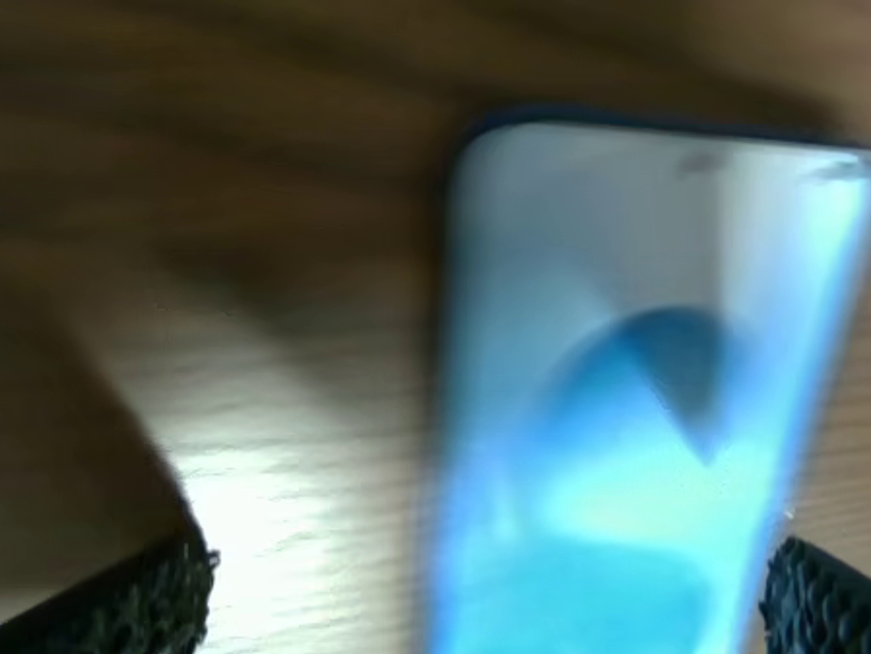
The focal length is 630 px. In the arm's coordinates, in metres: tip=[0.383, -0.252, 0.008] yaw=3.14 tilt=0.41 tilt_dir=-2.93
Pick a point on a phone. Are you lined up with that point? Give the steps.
Phone: pixel (660, 245)
Where the gripper would land: (454, 526)
Offset right in the image ≈ 0.035 m
Offset up in the image ≈ 0.046 m
Image right, in the arm's axes = (cos(yaw), sin(yaw)) = (cos(3.14), sin(3.14)) = (-1.000, 0.002)
Image up, in the arm's axes = (-sin(yaw), cos(yaw)) = (-0.002, -1.000)
Move = offset right × image right + offset up × image up = 0.035 × (-1.000, 0.002) + 0.046 × (-0.002, -1.000) = (-0.035, -0.046) m
New position = tip + move = (0.383, -0.252) + (-0.035, -0.046) = (0.348, -0.298) m
Distance to move = √((-0.035)² + (-0.046)²) = 0.058 m
Lined up (within 0.02 m)? 0.058 ≥ 0.02, so no
